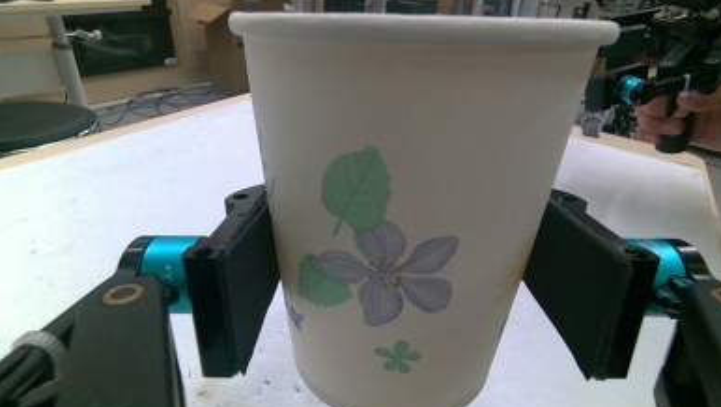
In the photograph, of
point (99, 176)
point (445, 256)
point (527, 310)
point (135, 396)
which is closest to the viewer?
point (135, 396)

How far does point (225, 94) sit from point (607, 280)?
2793mm

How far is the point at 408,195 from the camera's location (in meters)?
0.063

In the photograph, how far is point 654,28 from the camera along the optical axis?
299 mm

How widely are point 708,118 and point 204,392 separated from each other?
38.5cm

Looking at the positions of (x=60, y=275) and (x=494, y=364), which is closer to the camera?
(x=494, y=364)

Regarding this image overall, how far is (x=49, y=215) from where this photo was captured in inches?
11.03

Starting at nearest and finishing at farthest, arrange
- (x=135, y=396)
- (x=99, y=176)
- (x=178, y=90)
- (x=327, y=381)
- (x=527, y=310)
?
(x=135, y=396), (x=327, y=381), (x=527, y=310), (x=99, y=176), (x=178, y=90)

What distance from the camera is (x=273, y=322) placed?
0.212 metres

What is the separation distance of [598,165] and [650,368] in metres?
0.274

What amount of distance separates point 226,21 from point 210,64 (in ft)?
1.696

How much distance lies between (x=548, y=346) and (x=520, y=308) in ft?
0.089

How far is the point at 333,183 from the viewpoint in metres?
0.066

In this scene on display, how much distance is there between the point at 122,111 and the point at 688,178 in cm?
252.1

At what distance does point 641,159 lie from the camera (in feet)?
1.466

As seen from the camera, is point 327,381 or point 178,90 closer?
point 327,381

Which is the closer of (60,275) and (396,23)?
(396,23)

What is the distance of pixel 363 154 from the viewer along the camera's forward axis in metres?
0.062

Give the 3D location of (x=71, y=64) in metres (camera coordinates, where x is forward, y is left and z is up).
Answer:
(1.606, 1.139, 0.549)

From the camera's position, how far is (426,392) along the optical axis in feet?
0.281

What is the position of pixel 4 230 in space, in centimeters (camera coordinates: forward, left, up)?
(26.2, 23.0, -1.8)

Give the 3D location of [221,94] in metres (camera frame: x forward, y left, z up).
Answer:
(2.613, 0.892, 0.700)

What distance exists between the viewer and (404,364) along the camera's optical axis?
8.1 centimetres
